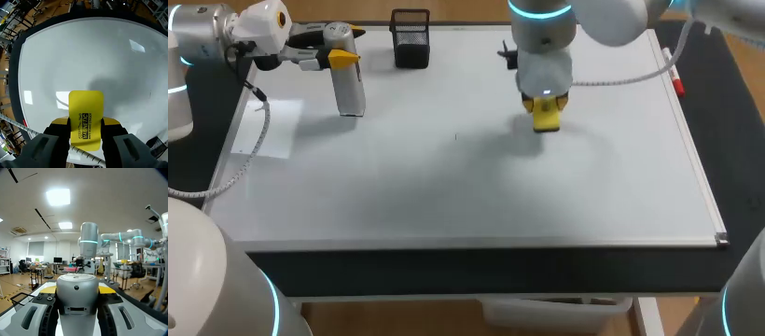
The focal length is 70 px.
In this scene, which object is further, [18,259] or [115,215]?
[18,259]

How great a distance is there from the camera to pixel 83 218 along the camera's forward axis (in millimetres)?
2779

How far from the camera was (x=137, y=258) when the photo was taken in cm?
453.0

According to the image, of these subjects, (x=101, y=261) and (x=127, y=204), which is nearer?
(x=127, y=204)

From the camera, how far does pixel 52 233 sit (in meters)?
3.970

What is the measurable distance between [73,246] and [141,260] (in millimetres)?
5127

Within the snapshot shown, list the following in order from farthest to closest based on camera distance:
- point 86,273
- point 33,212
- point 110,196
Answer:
point 33,212 > point 110,196 > point 86,273

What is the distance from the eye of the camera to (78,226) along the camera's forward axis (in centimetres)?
357.6

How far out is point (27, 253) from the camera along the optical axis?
4412mm

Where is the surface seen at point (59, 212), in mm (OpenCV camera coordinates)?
(-835, -1412, 2220)

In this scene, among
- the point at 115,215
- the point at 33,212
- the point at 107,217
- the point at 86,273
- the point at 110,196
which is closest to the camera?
the point at 86,273

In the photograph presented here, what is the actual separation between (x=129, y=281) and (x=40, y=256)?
5.499 m

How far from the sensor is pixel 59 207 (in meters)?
1.980

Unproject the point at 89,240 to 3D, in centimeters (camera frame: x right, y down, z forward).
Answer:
(3.0, -5.9, 38.3)

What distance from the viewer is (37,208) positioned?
5.695ft

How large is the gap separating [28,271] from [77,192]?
18.066 ft

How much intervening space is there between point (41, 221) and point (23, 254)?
3597 millimetres

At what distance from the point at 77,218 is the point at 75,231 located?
51.78 inches

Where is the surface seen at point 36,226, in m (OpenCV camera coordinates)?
(-2.329, -1.286, 2.962)

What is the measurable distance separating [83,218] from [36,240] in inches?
153.60

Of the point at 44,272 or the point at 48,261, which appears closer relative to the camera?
the point at 44,272

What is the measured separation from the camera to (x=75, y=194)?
58.70 inches

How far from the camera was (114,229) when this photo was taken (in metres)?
3.709
